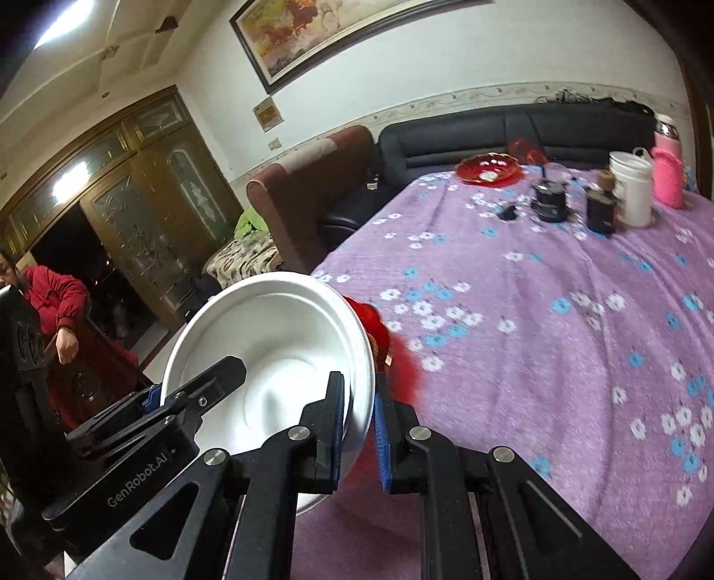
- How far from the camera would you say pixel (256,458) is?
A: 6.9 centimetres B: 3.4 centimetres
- A
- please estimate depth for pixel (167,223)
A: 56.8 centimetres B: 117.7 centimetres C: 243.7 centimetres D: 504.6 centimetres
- C
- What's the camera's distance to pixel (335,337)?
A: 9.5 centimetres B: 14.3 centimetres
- B
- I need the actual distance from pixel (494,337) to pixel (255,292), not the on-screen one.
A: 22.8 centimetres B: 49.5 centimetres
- A
